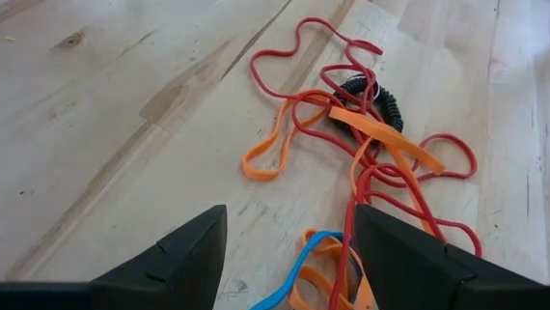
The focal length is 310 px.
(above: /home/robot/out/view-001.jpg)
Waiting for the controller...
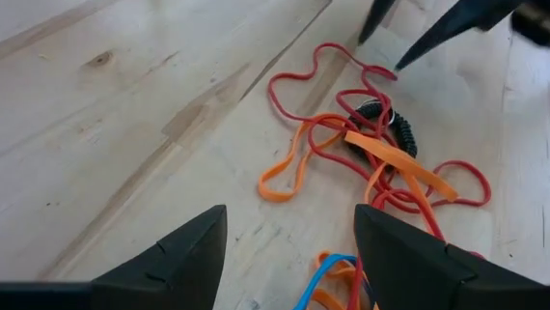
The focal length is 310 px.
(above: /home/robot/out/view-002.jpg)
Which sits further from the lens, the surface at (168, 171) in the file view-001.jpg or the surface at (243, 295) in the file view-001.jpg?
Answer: The surface at (168, 171) in the file view-001.jpg is further away.
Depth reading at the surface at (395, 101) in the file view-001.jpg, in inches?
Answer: Approximately 8.4 inches.
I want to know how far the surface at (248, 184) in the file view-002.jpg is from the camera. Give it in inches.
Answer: Approximately 6.7 inches.
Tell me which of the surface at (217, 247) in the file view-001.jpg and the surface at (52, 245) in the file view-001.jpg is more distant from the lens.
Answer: The surface at (52, 245) in the file view-001.jpg is further away.
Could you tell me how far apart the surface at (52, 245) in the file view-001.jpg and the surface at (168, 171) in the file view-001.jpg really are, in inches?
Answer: My estimate is 2.2 inches.
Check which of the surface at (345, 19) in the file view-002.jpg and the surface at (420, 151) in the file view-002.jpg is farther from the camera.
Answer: The surface at (345, 19) in the file view-002.jpg is deeper.
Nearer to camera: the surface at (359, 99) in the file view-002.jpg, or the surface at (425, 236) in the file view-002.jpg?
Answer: Going with the surface at (425, 236) in the file view-002.jpg.
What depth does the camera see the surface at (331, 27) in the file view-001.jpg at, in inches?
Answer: 9.9 inches from the camera.
